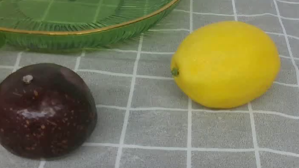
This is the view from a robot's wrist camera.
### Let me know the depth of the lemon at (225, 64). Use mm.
273 mm

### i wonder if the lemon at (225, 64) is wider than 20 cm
no

